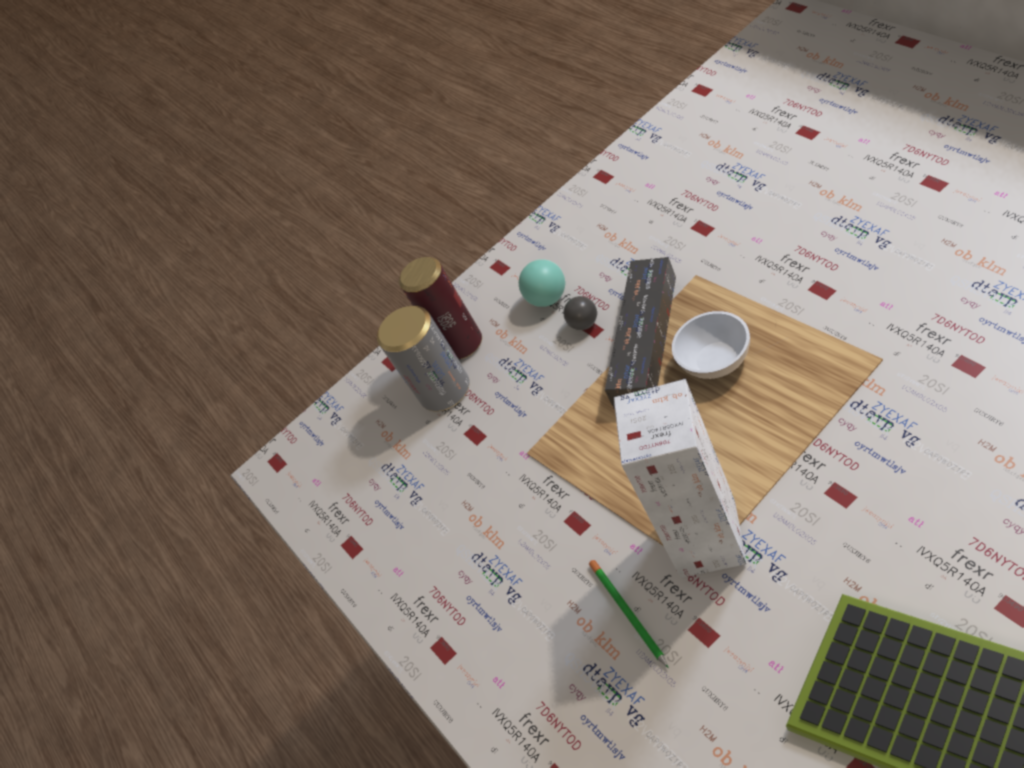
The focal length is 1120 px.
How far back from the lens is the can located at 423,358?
4.1 ft
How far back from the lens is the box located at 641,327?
4.0 ft
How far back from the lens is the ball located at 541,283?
4.3 ft
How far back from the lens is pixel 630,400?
3.2 ft
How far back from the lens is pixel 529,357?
4.3 ft
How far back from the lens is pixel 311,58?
11.2 ft
